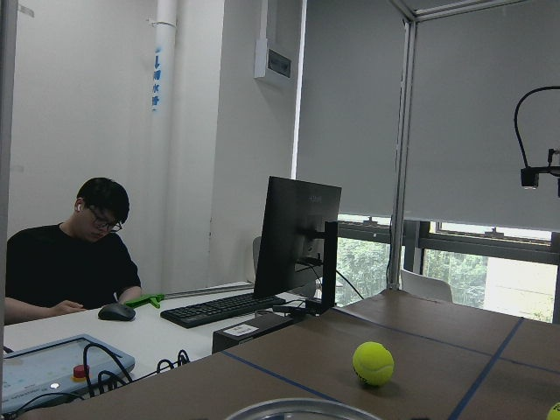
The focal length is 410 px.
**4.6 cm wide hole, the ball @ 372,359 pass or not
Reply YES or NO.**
NO

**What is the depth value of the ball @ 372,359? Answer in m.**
0.657 m

